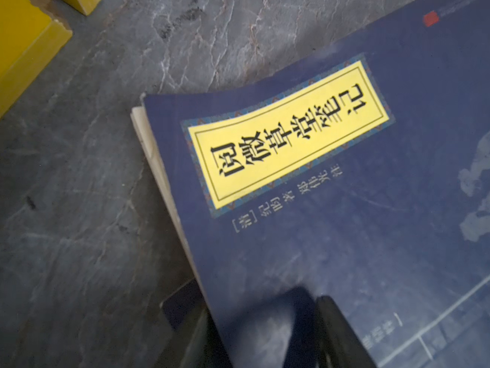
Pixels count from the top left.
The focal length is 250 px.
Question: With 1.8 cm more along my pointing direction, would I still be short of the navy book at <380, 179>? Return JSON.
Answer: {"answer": true}

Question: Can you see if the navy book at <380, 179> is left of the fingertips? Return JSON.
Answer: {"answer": false}

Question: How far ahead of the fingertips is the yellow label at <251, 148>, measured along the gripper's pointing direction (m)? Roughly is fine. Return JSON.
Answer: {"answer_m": 0.04}

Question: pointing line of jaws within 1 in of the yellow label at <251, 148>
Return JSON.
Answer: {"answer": false}

